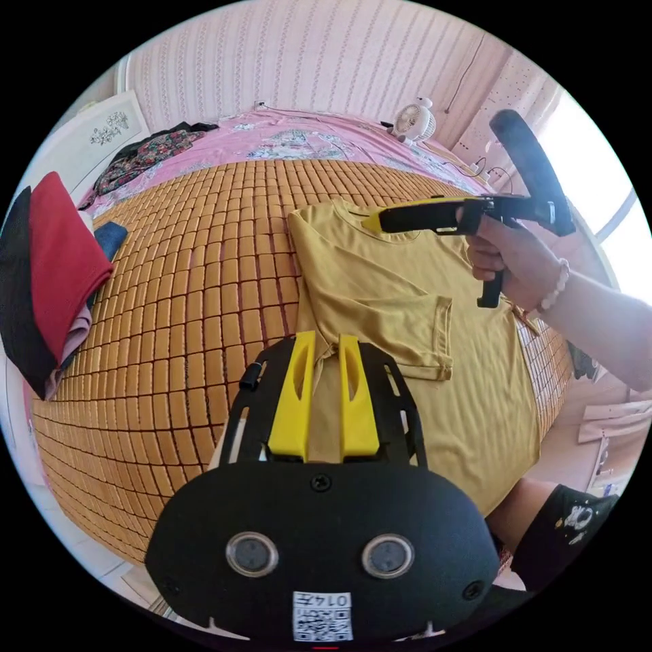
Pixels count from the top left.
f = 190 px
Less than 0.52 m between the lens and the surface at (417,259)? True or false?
true
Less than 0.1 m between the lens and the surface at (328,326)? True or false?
false
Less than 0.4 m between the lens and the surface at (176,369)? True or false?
true
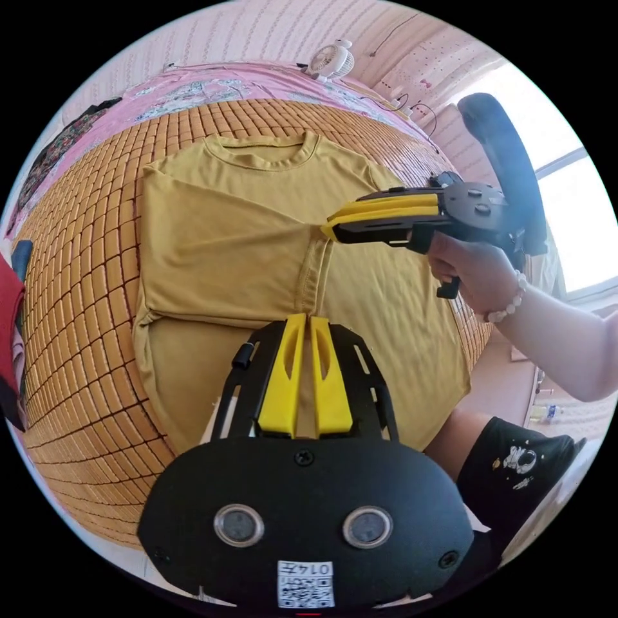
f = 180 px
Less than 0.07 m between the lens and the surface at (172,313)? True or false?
false
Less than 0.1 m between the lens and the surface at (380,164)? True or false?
false
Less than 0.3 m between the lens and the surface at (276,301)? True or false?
true
